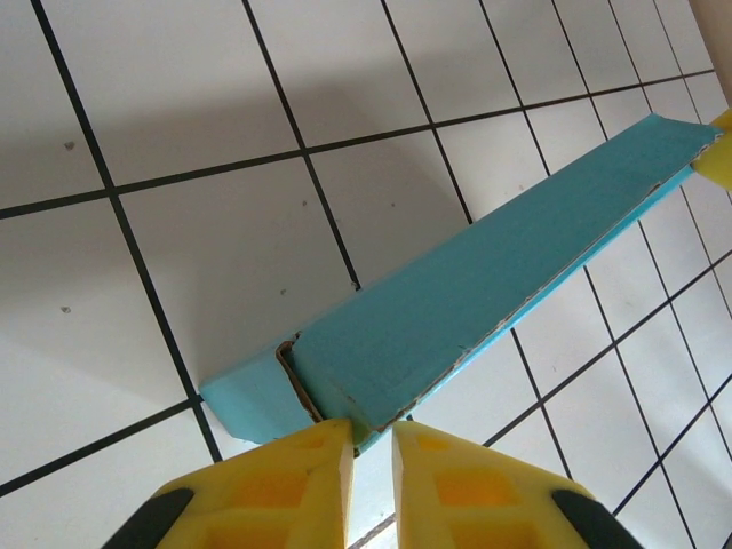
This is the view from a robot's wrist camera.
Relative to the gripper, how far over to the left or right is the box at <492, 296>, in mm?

right 31

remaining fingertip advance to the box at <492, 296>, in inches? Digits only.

1.2

